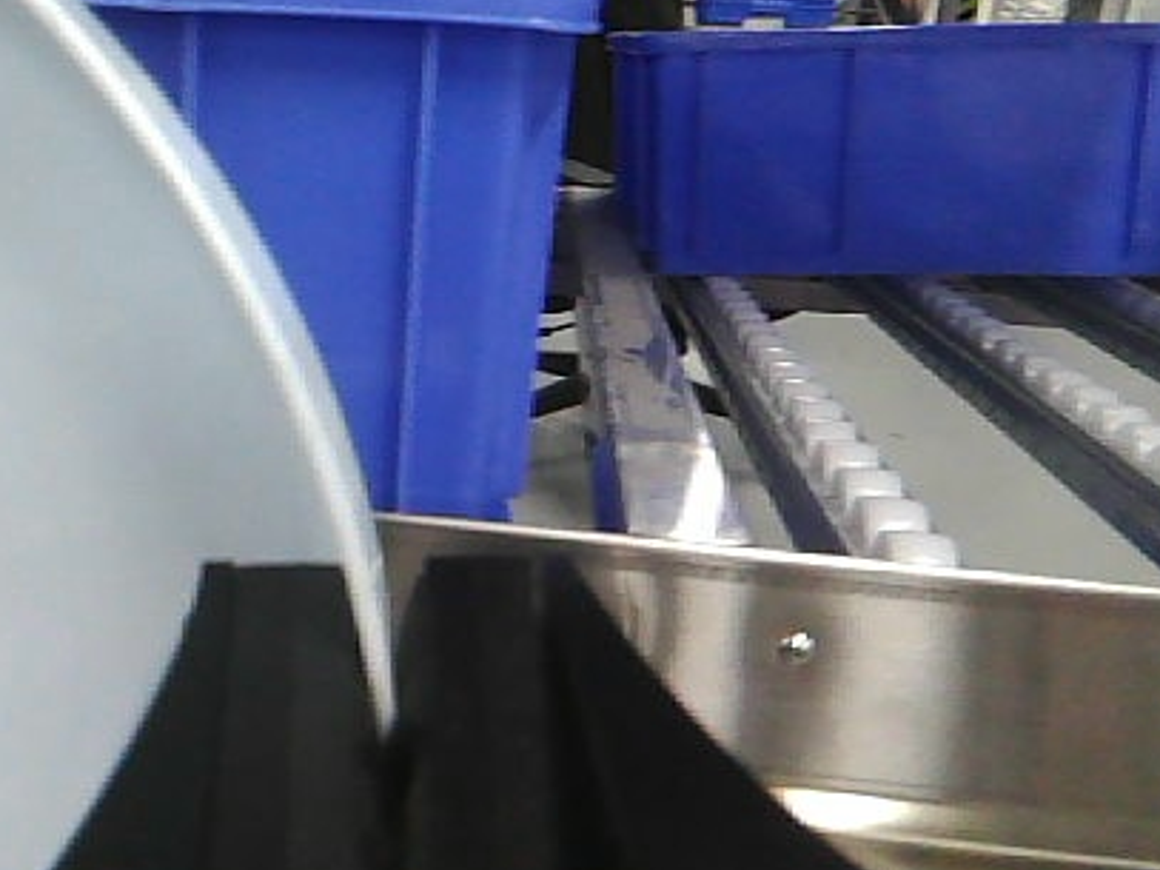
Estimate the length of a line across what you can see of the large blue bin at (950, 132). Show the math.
Real span: about 16.6 cm
Edge pixels: (950, 27), (950, 272)
Span in the image = 272 - 27 = 245 px
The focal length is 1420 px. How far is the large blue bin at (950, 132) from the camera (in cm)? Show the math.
Depth = focal length * real span / span in the image = 1420 * 16.6 / 245 = 96.2 cm
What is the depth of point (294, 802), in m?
0.08
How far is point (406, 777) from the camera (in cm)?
9.1
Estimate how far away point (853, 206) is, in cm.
96.4
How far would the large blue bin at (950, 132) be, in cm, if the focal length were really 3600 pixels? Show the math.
Depth = focal length * real span / span in the image = 3600 * 16.6 / 245 = 243.9 cm
